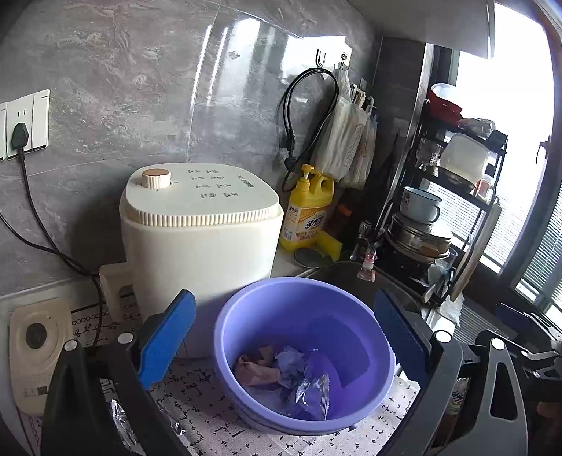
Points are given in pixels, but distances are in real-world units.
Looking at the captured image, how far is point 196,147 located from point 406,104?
0.647 meters

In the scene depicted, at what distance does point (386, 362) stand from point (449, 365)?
184 mm

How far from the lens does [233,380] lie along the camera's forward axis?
0.150 meters

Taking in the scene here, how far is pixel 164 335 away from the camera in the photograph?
0.076 meters

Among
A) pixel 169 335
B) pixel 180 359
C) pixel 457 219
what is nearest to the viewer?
pixel 169 335

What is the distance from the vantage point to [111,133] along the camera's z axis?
255 millimetres

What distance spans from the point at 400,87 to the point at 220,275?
2.539 feet

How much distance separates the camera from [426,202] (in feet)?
1.917

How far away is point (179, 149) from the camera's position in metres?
0.357

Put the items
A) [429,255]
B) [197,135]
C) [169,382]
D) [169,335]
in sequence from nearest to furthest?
[169,335] < [169,382] < [197,135] < [429,255]

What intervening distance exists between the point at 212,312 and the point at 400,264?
575 mm

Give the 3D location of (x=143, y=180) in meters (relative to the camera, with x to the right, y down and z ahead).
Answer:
(-0.160, -0.055, 0.224)

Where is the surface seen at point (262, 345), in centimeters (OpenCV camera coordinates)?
(-2.8, 17.6, 30.6)

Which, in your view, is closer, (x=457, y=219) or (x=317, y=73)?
(x=317, y=73)

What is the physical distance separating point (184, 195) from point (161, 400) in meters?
0.291

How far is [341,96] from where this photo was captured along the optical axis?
50.1cm

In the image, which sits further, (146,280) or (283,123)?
(283,123)

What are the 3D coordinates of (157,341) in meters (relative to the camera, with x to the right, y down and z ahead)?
(-0.048, 0.044, 0.070)

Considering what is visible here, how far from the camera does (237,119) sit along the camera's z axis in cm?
40.4

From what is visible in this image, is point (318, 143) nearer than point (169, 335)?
No

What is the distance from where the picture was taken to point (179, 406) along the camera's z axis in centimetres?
22.0

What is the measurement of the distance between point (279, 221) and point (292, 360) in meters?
0.201

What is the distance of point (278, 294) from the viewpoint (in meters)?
0.280
